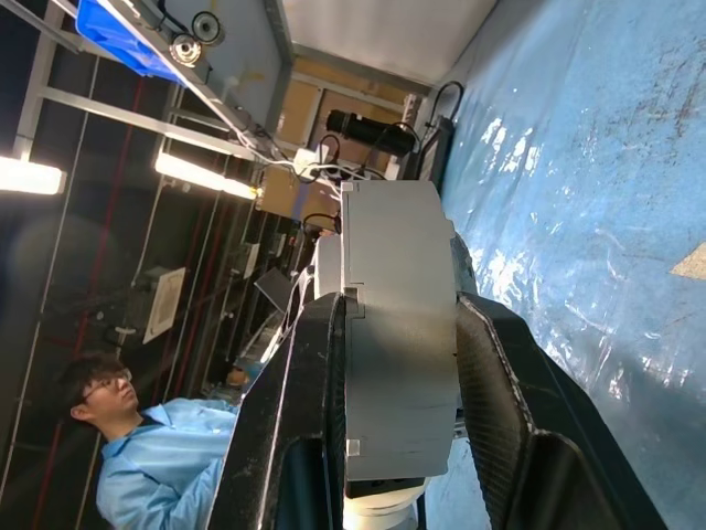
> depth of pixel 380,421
10.2 centimeters
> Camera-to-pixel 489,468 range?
7.3 centimeters
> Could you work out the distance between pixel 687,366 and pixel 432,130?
70.9 centimeters
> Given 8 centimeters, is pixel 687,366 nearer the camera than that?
no
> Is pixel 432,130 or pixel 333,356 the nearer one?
pixel 333,356
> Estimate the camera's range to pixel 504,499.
6.8 centimeters
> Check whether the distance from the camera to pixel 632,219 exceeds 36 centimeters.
no
